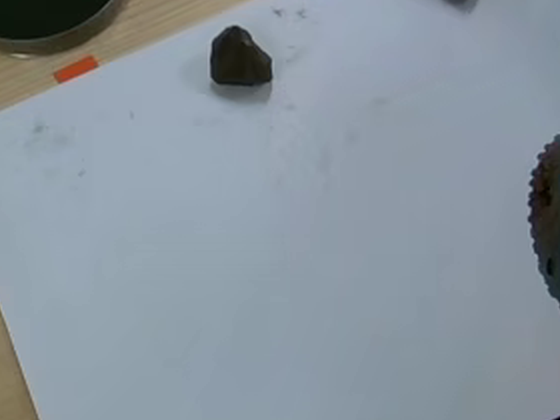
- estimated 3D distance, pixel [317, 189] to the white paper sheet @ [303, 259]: 3 centimeters
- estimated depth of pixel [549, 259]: 12 centimeters
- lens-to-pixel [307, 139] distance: 34 centimeters
